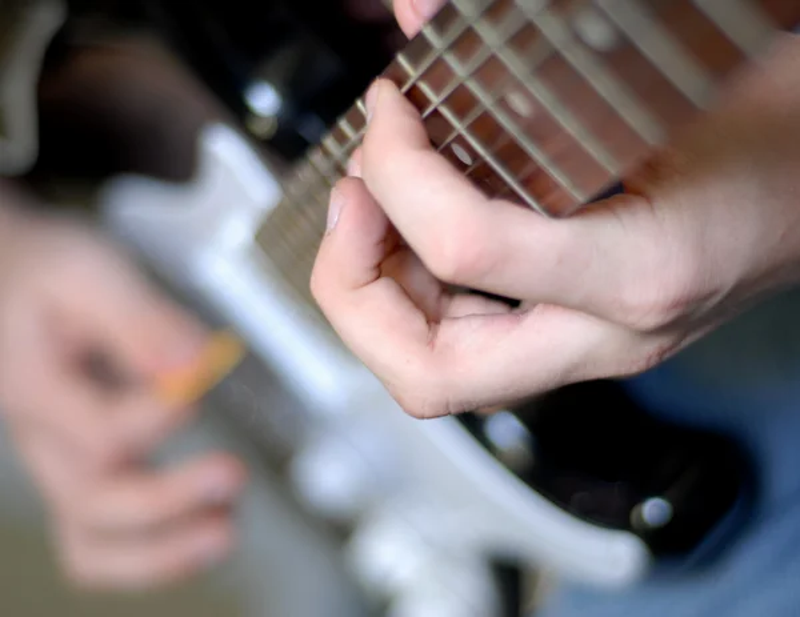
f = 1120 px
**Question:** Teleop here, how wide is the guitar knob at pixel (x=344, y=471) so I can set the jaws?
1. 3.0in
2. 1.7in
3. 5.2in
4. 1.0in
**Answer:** 4. 1.0in

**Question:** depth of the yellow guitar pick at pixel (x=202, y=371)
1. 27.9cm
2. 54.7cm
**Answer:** 1. 27.9cm

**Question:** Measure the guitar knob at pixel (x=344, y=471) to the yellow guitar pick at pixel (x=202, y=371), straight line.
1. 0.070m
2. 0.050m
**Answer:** 2. 0.050m

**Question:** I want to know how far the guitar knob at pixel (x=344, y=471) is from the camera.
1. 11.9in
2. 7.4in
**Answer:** 1. 11.9in

